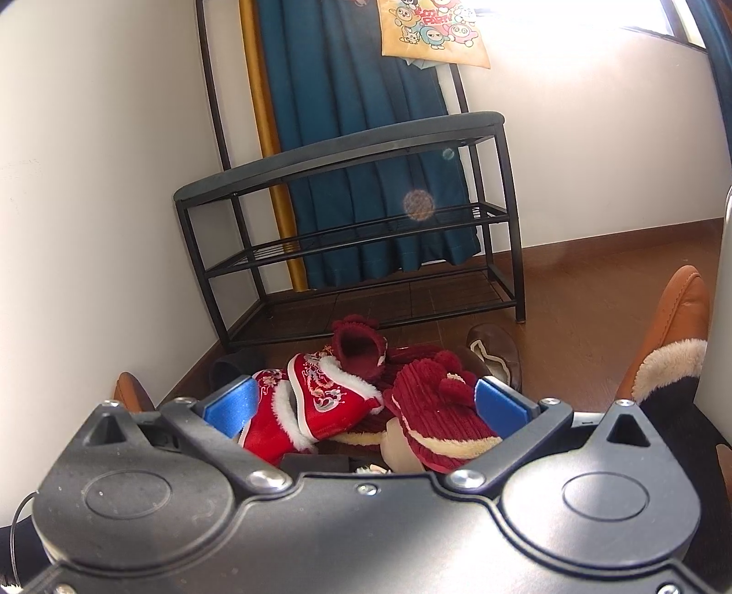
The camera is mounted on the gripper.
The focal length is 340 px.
depth of the spot at 425,216
I need it in cm.
approx. 100.8cm
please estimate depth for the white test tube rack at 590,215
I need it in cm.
There isn't a white test tube rack in this view.
Would you say the spot at 463,165 lies more than 200cm from where the camera is?
no
Find the black shoe rack. Give the pixel, then the depth in cm.
356,219, 103.5cm
